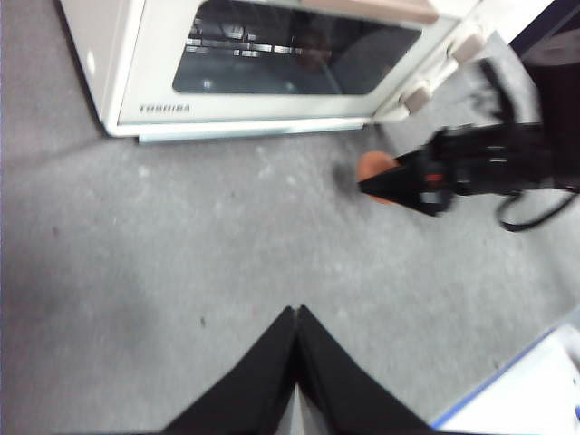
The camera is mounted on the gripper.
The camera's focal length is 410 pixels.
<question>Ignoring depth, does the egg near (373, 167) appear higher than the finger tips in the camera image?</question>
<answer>Yes.</answer>
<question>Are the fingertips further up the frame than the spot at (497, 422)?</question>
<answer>Yes.</answer>
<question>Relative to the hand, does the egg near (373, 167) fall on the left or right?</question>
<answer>Right.</answer>
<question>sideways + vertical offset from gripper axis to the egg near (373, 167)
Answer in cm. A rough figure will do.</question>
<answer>Right by 8 cm, then down by 3 cm.</answer>
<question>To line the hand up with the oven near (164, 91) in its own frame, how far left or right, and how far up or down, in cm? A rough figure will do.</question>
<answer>Left by 10 cm, then up by 5 cm.</answer>
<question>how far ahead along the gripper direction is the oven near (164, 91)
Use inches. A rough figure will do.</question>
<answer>9 in.</answer>
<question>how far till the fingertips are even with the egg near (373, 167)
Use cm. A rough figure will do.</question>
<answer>34 cm.</answer>
